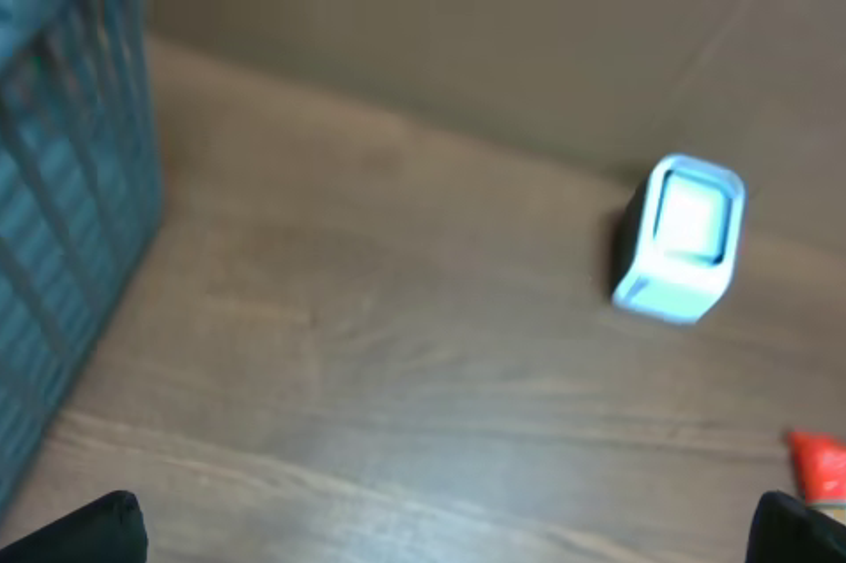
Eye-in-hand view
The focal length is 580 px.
**Question:** If I want the jaws centered on the grey plastic basket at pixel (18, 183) vertically in the wrist view, how far up or down do I go?
**Answer:** 0.016 m up.

**Question:** How much does the wrist need to advance for the fingertips to be even with the grey plastic basket?
Options: 0.387 m | 0.831 m | 0.180 m | 1.785 m
**Answer:** 0.180 m

**Question:** left/right distance from the fingertips to the grey plastic basket
Options: 0.185 m to the right | 0.185 m to the left
**Answer:** 0.185 m to the left

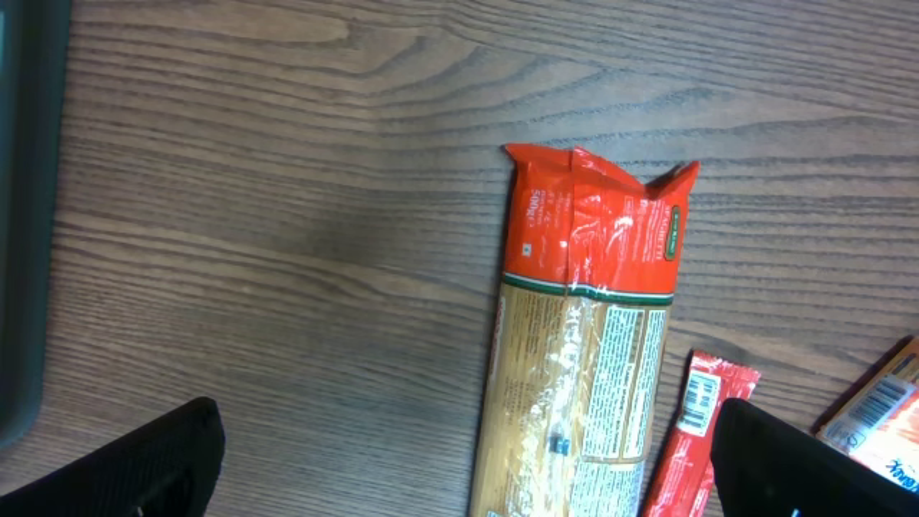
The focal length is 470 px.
**Question:** How much does the wrist need to advance for the fingertips to be even with the red stick sachet?
Options: 0.068 m | 0.120 m
**Answer:** 0.120 m

**Question:** left/right distance from the fingertips to the red stick sachet
Options: 0.136 m to the right | 0.136 m to the left
**Answer:** 0.136 m to the right

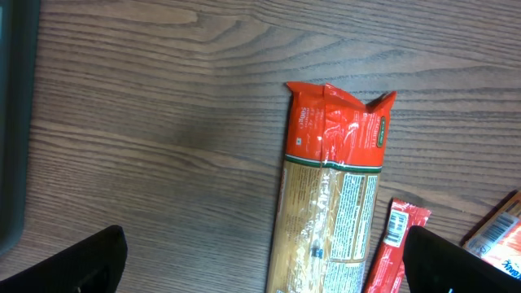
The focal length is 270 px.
**Question:** How much does the wrist need to advance for the fingertips to be even with the red stick sachet at pixel (408, 216)?
Options: 0.120 m | 0.289 m | 0.186 m
**Answer:** 0.120 m

**Question:** left/right distance from the fingertips to the red stick sachet at pixel (408, 216)
Options: 0.136 m to the left | 0.136 m to the right
**Answer:** 0.136 m to the right

